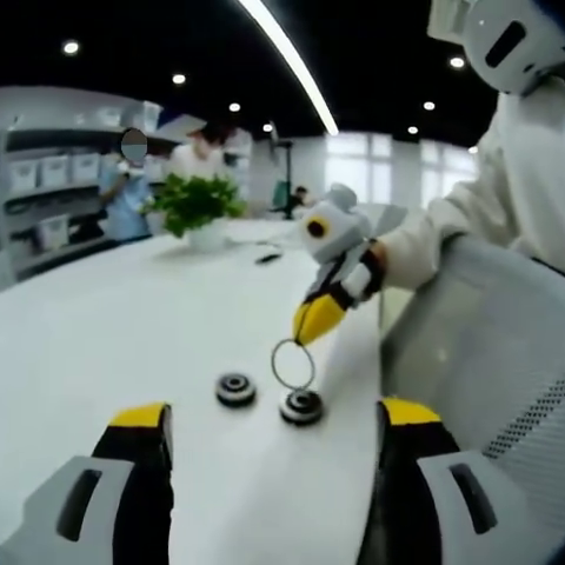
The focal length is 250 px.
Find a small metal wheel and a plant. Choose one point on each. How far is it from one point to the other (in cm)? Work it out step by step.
Small metal wheel: pixel (236, 391), depth ≈ 23.7 cm
Plant: pixel (191, 203), depth ≈ 80.2 cm
Offset across the image ≈ 46.5 cm
Depth offset = 80.2 - 23.7 = 56.5 cm
Total distance = √(offset across the image² + depth offset²) = √(46.5² + 56.5²) = 73.2 cm
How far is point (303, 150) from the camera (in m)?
4.759
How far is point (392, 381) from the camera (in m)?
0.285
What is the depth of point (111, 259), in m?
0.879
